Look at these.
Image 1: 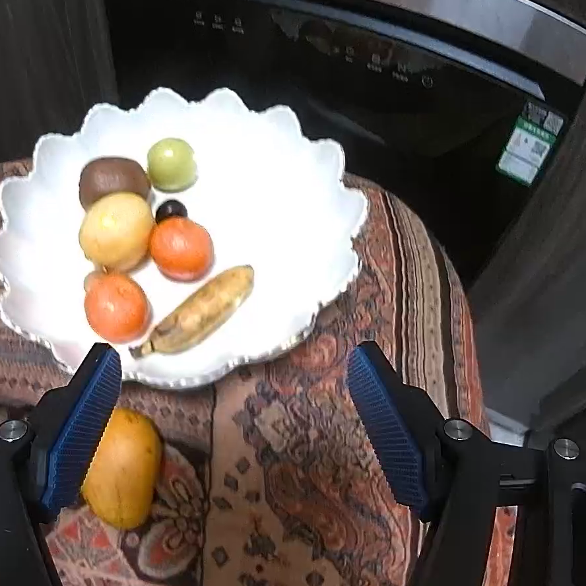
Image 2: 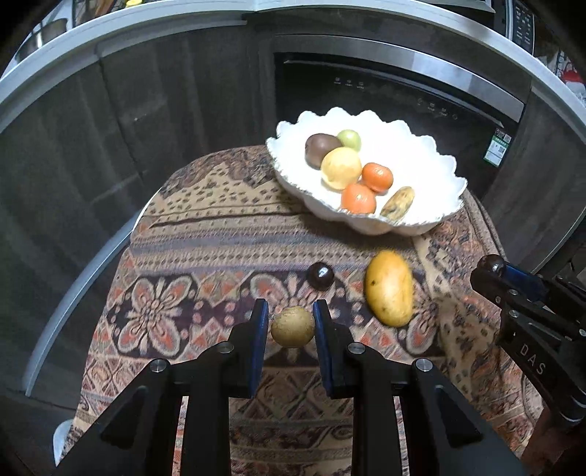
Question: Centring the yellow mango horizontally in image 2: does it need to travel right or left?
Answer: Left.

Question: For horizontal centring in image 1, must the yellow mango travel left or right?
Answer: Right.

